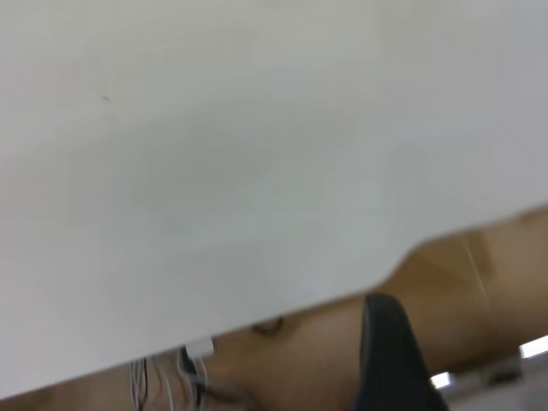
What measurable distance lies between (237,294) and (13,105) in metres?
0.27

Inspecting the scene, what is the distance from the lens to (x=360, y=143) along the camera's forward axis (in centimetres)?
46.7

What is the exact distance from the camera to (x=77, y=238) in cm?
45.1

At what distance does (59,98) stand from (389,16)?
1.019ft

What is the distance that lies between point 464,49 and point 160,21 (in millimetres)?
281

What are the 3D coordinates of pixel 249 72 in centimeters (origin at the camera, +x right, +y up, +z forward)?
(-2.8, 12.8, 48.2)

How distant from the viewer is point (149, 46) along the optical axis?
0.49 m

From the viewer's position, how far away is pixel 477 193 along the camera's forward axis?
457 mm

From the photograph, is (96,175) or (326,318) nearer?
(96,175)

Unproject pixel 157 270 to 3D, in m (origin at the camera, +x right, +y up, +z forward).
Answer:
(-0.103, -0.050, 0.445)

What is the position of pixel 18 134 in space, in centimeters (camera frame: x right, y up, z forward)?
(-23.2, 6.8, 47.1)

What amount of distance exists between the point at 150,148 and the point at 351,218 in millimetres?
188

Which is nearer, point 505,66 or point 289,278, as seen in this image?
point 289,278

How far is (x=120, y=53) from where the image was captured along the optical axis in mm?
486

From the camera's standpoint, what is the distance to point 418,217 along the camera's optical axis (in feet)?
1.48

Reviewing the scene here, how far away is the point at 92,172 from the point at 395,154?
10.49 inches

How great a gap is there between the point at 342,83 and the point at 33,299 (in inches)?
12.83

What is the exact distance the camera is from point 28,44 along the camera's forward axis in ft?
1.60

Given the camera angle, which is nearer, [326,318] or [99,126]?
[99,126]

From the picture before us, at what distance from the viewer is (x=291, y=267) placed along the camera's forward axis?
1.458 feet

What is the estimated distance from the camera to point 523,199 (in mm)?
456
